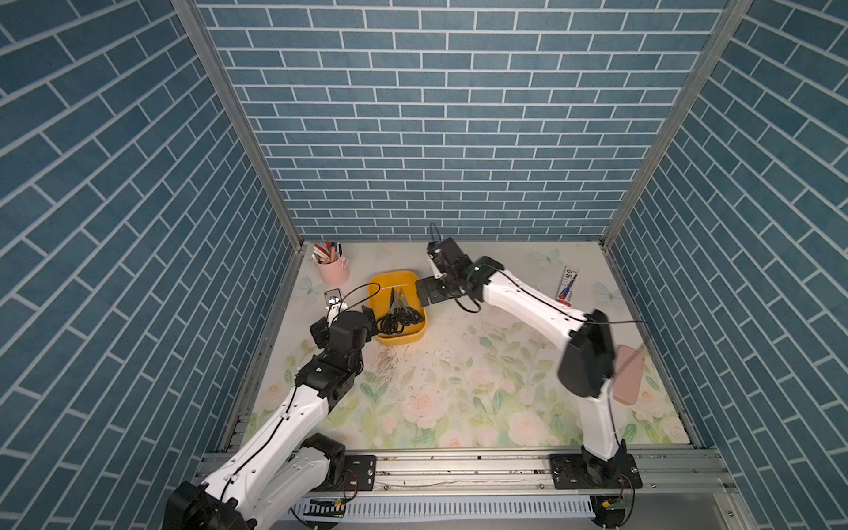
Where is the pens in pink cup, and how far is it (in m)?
(327, 252), 1.062 m
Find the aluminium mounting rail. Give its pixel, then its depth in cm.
(682, 470), 77.6 cm
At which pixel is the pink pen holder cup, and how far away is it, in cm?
(336, 273), 107.1 cm
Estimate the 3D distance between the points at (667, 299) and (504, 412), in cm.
58.5
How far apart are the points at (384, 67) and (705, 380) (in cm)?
112.1
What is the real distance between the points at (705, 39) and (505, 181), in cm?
57.2
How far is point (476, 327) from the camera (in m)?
1.00
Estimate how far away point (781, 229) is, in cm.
63.4
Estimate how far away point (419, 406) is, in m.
0.85
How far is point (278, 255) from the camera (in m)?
1.14
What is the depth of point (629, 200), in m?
1.11
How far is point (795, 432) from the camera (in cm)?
61.7
